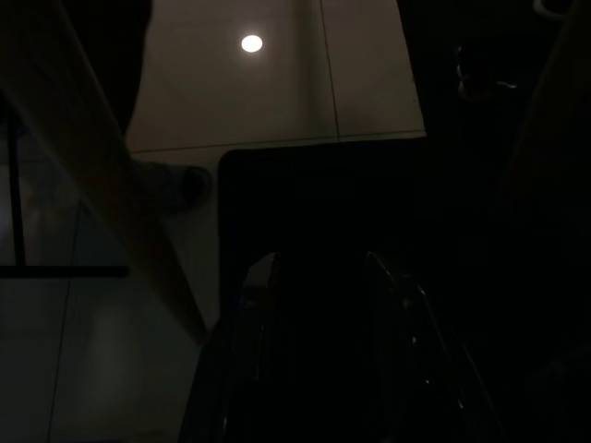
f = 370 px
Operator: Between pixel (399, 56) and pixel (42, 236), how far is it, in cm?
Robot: 88.4 centimeters
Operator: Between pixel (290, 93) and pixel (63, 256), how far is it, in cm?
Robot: 59.6 centimeters
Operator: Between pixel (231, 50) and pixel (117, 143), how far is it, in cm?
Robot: 73.3 centimeters
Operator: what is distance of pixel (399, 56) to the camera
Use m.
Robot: 0.852 meters
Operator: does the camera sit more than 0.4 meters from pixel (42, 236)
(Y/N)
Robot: Y
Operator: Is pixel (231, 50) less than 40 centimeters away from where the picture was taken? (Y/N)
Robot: N
